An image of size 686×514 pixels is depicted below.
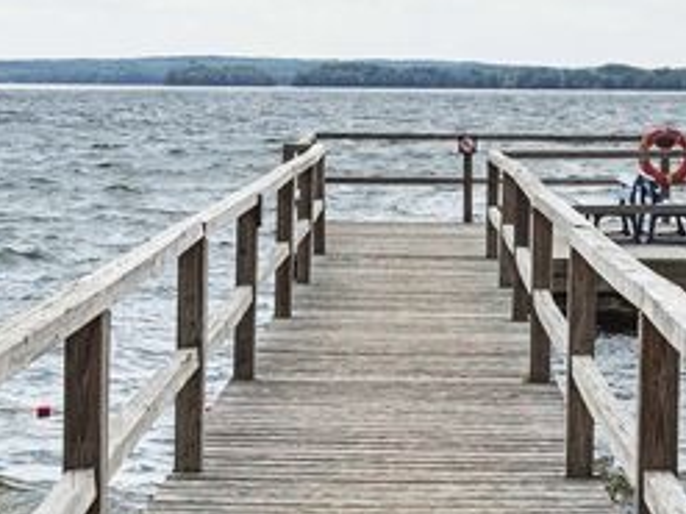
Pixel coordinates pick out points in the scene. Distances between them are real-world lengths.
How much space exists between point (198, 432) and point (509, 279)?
610 cm

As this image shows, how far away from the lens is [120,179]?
179 feet

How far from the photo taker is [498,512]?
627 cm

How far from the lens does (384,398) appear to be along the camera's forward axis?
341 inches

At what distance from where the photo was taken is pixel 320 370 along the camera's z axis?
31.2 ft

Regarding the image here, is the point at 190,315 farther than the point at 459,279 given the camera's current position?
No

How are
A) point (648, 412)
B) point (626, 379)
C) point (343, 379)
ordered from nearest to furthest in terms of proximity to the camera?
point (648, 412), point (343, 379), point (626, 379)

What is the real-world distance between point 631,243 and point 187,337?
9.81 meters

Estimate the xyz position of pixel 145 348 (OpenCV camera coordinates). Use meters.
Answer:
(-1.92, 0.90, 17.52)

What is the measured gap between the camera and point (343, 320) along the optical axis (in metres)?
11.4

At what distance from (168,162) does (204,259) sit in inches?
2323

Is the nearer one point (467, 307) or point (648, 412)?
point (648, 412)

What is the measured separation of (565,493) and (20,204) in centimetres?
3897

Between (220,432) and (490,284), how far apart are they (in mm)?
5667

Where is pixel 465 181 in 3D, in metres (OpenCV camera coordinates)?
(1.24, -0.76, 18.13)

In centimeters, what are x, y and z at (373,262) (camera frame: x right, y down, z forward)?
(25, 5, 1478)

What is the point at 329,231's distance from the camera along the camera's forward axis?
17418 millimetres

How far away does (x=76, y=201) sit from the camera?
45.5 m

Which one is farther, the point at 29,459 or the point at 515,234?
the point at 29,459

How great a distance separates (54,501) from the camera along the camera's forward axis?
4303 mm

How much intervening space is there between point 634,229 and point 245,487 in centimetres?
999

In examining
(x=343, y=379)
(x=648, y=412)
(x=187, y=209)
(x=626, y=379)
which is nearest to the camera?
(x=648, y=412)

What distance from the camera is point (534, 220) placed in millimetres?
8581
